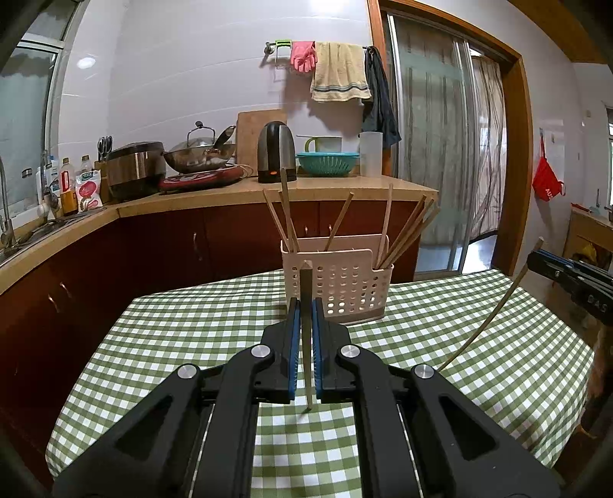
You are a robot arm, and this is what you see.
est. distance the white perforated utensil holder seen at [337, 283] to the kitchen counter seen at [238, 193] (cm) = 44.6
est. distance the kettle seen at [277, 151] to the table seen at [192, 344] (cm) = 67.5
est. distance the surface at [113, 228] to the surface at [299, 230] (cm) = 67.9
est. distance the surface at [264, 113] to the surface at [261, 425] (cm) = 124.8
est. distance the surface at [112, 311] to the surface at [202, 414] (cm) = 85.5
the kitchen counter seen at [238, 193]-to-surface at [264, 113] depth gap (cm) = 39.6
